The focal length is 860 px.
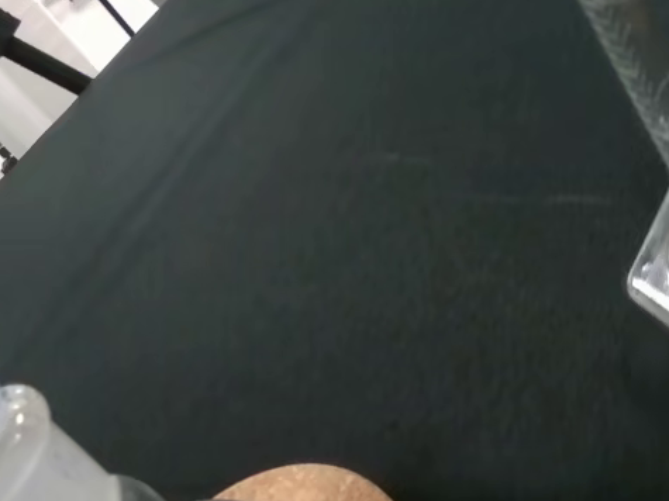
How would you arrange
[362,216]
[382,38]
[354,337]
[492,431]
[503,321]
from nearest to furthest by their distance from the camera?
[492,431] → [503,321] → [354,337] → [362,216] → [382,38]

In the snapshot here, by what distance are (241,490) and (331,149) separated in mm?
199

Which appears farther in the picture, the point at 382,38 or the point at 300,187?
the point at 382,38

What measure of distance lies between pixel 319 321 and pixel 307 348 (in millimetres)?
10

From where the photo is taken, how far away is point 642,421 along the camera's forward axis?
17.7 centimetres

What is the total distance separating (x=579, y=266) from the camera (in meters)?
0.22

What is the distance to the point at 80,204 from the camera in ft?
1.62

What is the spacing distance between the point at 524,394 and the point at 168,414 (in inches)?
5.16

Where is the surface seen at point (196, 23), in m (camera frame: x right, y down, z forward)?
(-0.103, -0.171, 0.648)

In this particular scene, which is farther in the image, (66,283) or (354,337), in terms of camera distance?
(66,283)

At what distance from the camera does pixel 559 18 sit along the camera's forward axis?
322mm

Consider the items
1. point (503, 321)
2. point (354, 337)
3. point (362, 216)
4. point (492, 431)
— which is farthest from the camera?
point (362, 216)

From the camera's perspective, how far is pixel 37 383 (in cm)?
35.9

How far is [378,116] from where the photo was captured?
35.4 centimetres

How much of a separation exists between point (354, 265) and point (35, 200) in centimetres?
33.5

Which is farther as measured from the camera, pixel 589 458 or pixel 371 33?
pixel 371 33

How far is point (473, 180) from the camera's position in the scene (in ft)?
0.91

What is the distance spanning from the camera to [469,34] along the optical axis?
359mm

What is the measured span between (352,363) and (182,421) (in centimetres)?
6.5

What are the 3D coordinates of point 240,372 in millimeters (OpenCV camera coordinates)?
(-30, 39, 278)

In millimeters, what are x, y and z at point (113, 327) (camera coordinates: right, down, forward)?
(-90, 31, 356)

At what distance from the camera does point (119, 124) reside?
0.57m

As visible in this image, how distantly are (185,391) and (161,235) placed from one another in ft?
0.40
